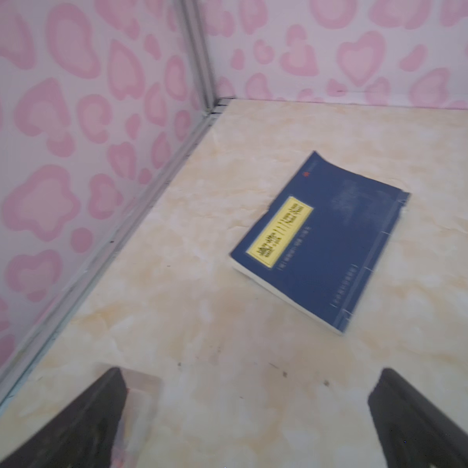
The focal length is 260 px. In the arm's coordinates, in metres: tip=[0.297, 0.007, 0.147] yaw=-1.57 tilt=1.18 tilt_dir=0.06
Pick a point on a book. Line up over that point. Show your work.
Book: pixel (321, 243)
Spot straight below the gripper: (272, 432)
Error right in the picture ≈ 0.064 m
Error up in the picture ≈ 0.152 m
Picture right, in the arm's axes = (cos(yaw), sin(yaw)) = (cos(-1.57), sin(-1.57)) = (0.001, -1.000)
Picture up, in the arm's axes = (-sin(yaw), cos(yaw)) = (1.000, 0.001)
Move = error right × picture right + error up × picture up = 0.064 × (0.001, -1.000) + 0.152 × (1.000, 0.001) = (0.152, -0.064) m
Goal = tip + move = (0.297, 0.007) + (0.152, -0.064) = (0.449, -0.057) m
Distance to move = √(0.152² + (-0.064)²) = 0.165 m
Lined up already (within 0.02 m)? 0.165 ≥ 0.02, so no
